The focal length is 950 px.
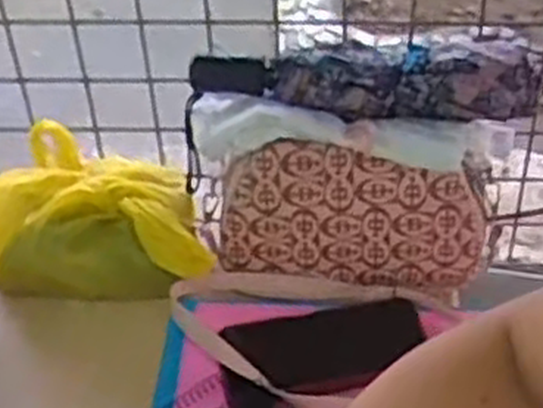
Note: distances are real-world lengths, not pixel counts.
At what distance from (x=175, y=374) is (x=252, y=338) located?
0.268 feet

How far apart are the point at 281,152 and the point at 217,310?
16.4 centimetres

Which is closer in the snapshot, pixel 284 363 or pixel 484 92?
pixel 484 92

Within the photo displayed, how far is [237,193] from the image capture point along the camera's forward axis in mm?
779

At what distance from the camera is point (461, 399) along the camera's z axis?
410 mm

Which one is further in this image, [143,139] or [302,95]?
[143,139]

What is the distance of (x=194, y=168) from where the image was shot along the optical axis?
0.869m

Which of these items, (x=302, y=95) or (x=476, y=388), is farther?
(x=302, y=95)

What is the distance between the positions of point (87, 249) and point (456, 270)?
1.046ft

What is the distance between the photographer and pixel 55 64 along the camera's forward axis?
2.711ft

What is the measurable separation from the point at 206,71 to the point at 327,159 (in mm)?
123

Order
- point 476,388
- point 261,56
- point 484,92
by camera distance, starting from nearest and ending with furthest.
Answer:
point 476,388, point 484,92, point 261,56

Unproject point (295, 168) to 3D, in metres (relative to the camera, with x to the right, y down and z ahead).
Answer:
(0.019, -0.029, 0.765)

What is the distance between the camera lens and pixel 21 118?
2.857 feet

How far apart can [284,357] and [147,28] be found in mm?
301

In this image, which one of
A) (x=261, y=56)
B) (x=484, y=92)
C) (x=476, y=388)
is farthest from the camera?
(x=261, y=56)

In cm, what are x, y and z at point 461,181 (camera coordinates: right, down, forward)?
(15.7, -1.8, 77.7)

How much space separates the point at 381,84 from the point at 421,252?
15.9 cm

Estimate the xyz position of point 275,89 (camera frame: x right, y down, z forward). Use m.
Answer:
(0.004, -0.093, 0.765)

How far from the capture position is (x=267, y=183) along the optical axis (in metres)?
0.773

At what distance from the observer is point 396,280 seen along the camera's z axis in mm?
835

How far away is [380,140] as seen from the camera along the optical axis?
74.6 centimetres

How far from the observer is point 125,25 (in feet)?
2.609
